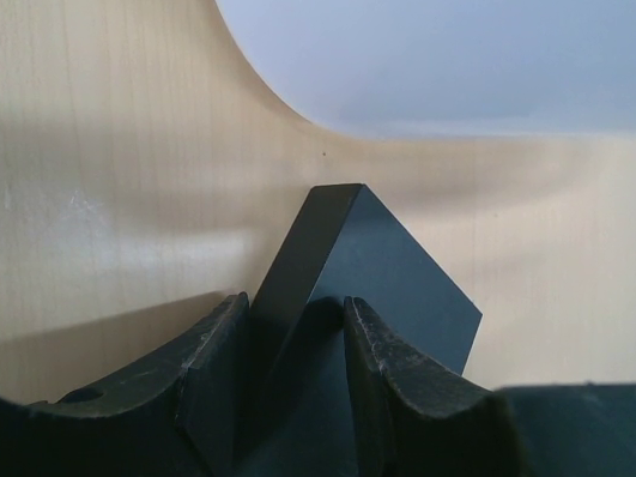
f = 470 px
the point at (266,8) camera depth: 12.1cm
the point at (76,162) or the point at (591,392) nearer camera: the point at (591,392)
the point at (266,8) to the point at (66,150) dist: 6.2cm
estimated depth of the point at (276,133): 16.0cm
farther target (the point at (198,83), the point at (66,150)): the point at (198,83)
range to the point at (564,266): 33.8cm
